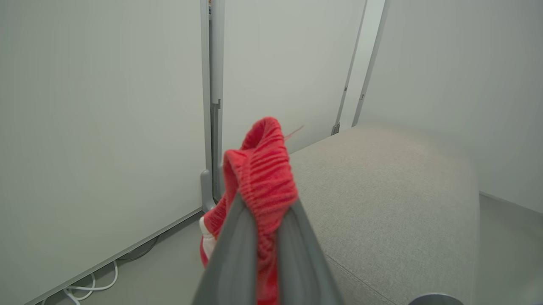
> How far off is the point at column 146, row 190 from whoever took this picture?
From where the picture was taken, the point at column 146, row 190 is about 62 cm away.
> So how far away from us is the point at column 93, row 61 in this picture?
The point at column 93, row 61 lies at roughly 42 cm from the camera.
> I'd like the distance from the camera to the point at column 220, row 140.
The point at column 220, row 140 appears at a camera distance of 77 cm.
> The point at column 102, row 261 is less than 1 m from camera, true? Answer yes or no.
yes
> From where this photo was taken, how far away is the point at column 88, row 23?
The point at column 88, row 23 lies at roughly 40 cm from the camera.
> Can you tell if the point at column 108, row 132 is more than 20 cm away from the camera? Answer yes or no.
yes
